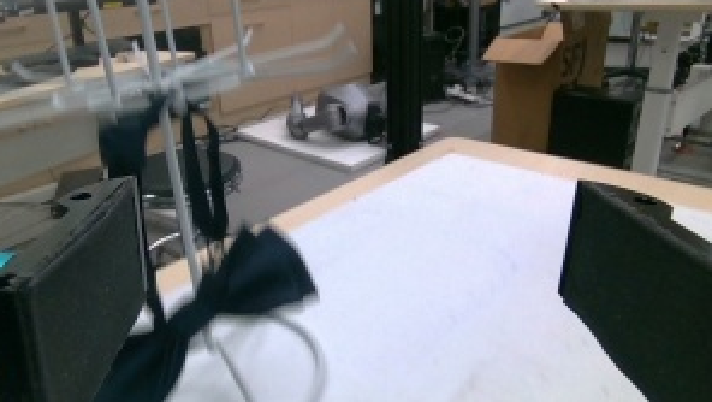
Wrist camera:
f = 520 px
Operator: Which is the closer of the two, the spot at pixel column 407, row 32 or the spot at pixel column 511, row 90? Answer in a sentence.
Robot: For the spot at pixel column 407, row 32 versus the spot at pixel column 511, row 90, closer to the camera is the spot at pixel column 407, row 32.
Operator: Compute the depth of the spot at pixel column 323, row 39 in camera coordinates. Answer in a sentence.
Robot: From the viewpoint of this photo, the spot at pixel column 323, row 39 is 338 centimeters away.
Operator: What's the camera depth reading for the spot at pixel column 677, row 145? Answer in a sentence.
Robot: The spot at pixel column 677, row 145 appears at a camera distance of 275 centimeters.
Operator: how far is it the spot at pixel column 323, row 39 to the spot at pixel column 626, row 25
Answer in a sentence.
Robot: The spot at pixel column 323, row 39 and the spot at pixel column 626, row 25 sit about 172 centimeters from each other.
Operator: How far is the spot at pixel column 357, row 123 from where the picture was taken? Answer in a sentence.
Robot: The distance from the camera to the spot at pixel column 357, row 123 is 264 centimeters.
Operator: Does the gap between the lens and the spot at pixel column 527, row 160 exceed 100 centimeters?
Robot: No.
